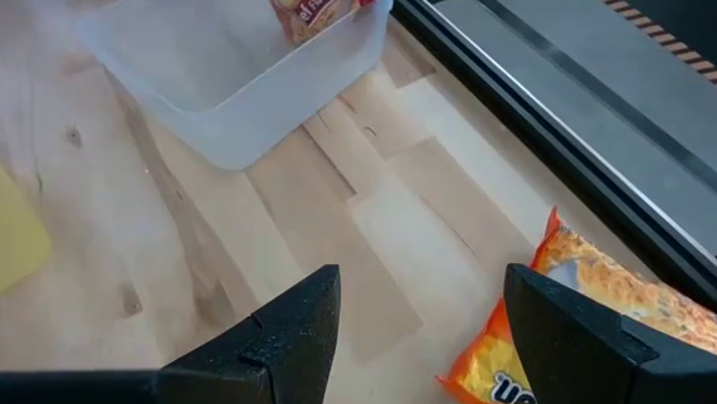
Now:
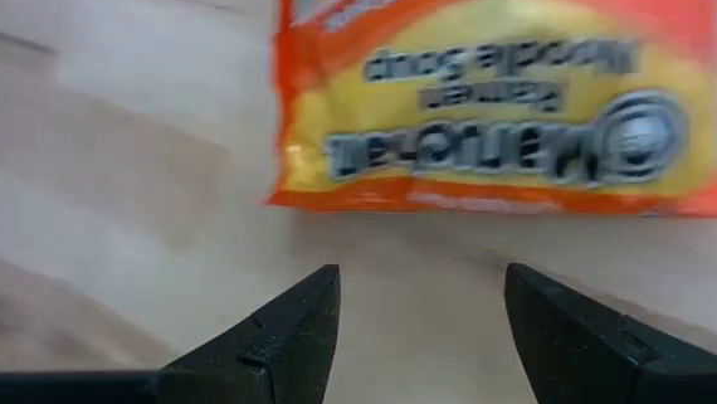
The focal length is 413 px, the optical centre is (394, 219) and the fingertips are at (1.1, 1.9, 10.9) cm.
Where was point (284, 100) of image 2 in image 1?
[485, 332]
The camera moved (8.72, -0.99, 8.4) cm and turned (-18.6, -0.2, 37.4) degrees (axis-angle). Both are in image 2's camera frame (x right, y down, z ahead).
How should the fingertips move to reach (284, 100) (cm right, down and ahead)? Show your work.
Same point in image 1: (485, 332)
Lens distortion: small
With the camera's turn undone = (485, 332) rotated by (18.6, 0.2, -37.4) degrees = (493, 127)
Parallax in x = 493 - 284 = 209 px
Pixels from centre = 493 - 394 = 99 px
Depth = (focal length * move right - pixels from centre * move ahead) / parallax = (413 * 8.72 - 99 * 8.4) / 209 = (3601.36 - 831.6) / 209 = 2769.76 / 209 = 13.3 cm
Right of the camera = (x - centre x) * depth / focal length = (284 - 394) * 13.3 / 413 = -3.5 cm
Down from the camera = (y - centre y) * depth / focal length = (100 - 219) * 13.3 / 413 = -3.8 cm
Offset = (right, down, depth) - fingertips = (-3.5, -3.8, 13.3) - (1.1, 1.9, 10.9) = (-4.6, -5.7, 2.4) cm
Between the fingers? no
